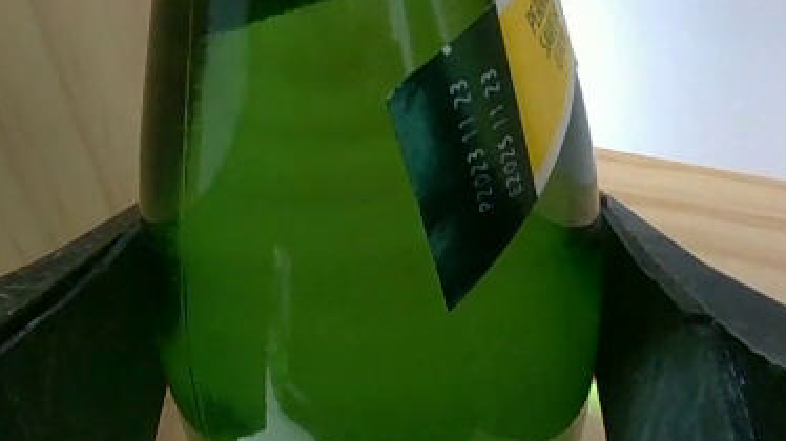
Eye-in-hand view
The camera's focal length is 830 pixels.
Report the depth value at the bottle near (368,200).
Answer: 0.095 m
